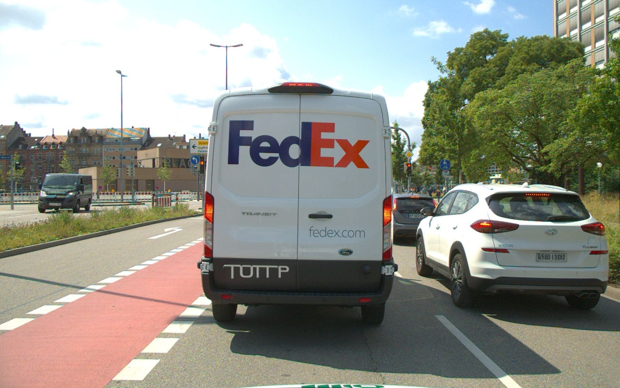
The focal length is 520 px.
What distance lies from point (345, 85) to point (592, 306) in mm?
4529

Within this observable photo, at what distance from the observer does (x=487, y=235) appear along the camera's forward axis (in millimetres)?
6525

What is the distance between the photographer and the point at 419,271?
33.2 ft

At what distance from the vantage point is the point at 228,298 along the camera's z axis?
507 cm

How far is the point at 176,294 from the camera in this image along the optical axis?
7.67m

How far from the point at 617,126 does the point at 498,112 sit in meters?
12.9

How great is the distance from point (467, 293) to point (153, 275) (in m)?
5.39

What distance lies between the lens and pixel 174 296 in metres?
7.42

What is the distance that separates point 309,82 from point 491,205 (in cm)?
309

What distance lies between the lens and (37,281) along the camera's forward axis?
843 cm

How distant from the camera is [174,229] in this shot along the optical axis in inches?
749

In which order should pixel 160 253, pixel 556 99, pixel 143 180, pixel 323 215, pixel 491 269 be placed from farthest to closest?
pixel 143 180
pixel 556 99
pixel 160 253
pixel 491 269
pixel 323 215

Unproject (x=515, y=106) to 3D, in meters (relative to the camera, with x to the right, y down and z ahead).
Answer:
(12.94, -5.18, 33.63)

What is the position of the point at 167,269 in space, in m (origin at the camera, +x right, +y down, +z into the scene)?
(-2.78, 1.41, 9.83)

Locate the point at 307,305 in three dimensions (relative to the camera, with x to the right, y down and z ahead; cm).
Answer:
(-7, 106, 511)

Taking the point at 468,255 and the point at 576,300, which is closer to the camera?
the point at 468,255

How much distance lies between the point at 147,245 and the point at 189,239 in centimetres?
187

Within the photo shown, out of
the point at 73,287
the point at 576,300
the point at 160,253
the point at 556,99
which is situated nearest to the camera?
the point at 576,300

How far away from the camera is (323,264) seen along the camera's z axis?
5117 millimetres

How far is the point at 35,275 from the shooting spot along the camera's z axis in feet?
29.4

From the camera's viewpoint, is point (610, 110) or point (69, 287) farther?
point (610, 110)

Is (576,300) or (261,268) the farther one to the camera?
(576,300)

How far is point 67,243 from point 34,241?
3.82ft
